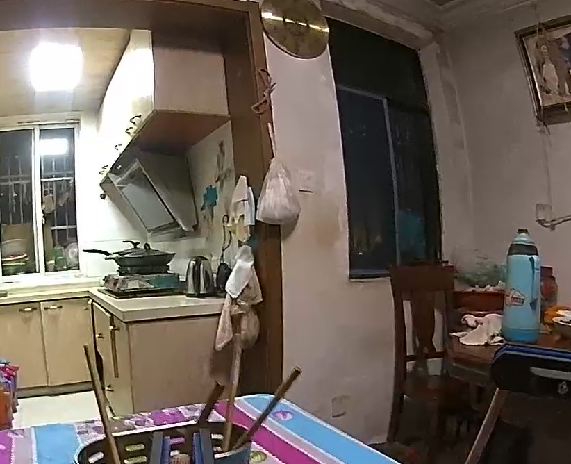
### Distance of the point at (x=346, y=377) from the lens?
1.87 m

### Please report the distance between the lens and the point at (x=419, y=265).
2.10 m

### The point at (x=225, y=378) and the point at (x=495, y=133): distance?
2.01 m

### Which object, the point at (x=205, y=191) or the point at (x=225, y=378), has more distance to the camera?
the point at (x=205, y=191)

